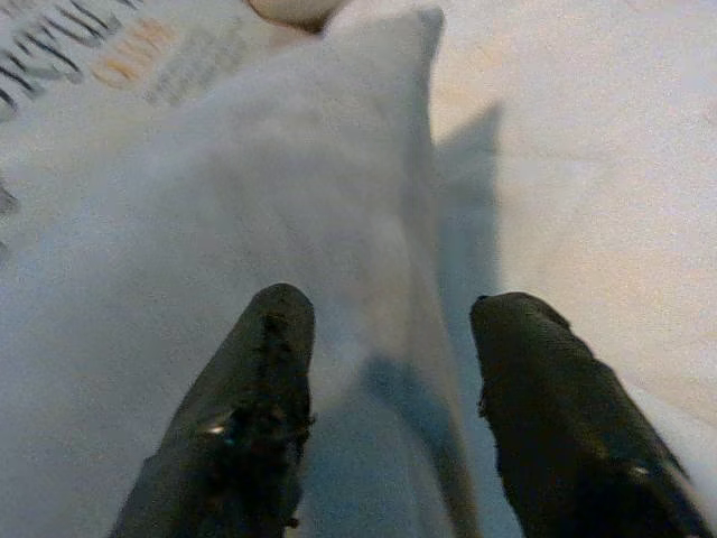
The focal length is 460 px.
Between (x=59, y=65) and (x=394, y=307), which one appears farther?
(x=59, y=65)

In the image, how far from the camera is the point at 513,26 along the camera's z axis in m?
0.341

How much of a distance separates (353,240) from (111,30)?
564 millimetres

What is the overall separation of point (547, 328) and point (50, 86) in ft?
1.800

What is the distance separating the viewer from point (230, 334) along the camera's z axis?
0.079m

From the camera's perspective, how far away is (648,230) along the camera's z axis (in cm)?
17.8

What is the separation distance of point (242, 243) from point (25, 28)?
0.516m

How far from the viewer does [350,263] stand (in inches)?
6.22

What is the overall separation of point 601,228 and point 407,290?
0.318ft

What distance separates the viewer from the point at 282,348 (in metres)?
0.075

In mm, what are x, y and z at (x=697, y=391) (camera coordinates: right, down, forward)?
(104, 39, 139)

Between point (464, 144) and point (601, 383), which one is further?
point (464, 144)

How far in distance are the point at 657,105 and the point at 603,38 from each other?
0.078m

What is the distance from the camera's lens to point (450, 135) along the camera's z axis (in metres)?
0.312

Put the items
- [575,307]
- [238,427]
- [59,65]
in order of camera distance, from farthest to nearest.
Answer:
[59,65], [575,307], [238,427]

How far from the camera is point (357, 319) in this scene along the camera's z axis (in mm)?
143

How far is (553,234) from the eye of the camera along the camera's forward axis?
20.7 cm

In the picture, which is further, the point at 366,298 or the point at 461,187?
the point at 461,187

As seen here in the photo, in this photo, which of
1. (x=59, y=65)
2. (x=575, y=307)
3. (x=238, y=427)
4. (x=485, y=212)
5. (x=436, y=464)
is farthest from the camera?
(x=59, y=65)

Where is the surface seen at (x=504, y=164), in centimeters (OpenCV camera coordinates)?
(8.3, -5.7, 25.7)

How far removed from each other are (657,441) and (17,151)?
1.649 feet

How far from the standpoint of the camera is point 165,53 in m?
0.589

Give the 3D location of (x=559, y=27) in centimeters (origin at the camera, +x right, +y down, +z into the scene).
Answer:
(13.4, -15.8, 30.0)
